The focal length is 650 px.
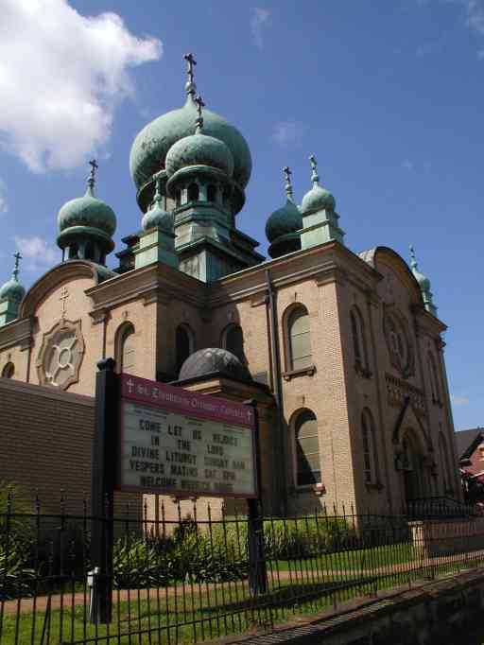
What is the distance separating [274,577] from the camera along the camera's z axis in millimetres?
12039

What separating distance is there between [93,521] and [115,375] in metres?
1.91

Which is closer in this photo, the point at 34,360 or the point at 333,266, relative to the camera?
the point at 333,266

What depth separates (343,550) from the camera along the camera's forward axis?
392 inches

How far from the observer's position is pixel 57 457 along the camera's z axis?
637 inches

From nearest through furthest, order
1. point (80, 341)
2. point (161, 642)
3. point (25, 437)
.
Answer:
point (161, 642), point (25, 437), point (80, 341)

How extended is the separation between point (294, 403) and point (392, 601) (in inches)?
503

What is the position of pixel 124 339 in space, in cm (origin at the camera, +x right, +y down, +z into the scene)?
(-450, 63, 2473)

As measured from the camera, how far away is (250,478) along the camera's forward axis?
10805mm

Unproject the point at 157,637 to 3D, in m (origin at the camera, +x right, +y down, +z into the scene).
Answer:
(-0.92, 3.42, 7.02)

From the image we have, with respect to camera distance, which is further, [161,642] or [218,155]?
[218,155]

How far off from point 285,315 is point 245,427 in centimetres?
1218

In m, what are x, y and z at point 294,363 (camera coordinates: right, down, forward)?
(1.81, 1.42, 22.31)

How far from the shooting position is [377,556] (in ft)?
36.1

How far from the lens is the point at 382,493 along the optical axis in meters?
21.2

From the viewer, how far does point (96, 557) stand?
7.88m

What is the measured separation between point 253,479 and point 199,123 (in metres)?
25.1

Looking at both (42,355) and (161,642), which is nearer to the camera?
(161,642)

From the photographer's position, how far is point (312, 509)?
20266 millimetres

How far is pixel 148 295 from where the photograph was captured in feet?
77.2

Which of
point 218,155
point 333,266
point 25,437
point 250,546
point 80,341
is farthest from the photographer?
point 218,155

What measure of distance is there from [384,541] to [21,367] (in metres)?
20.8

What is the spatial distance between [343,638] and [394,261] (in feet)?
69.2
